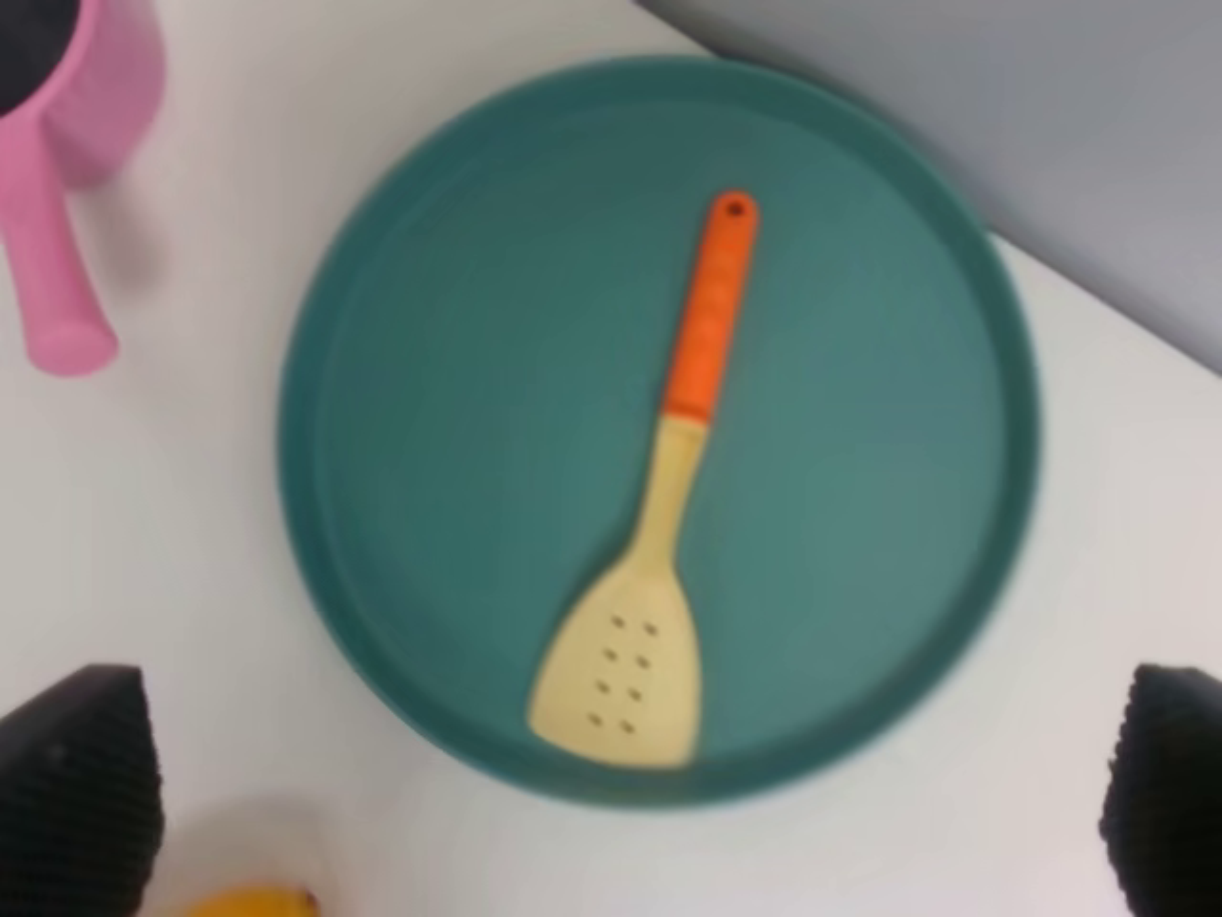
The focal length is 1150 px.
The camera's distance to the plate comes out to 35.6cm.
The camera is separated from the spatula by 34.1cm.
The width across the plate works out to 22.2cm.
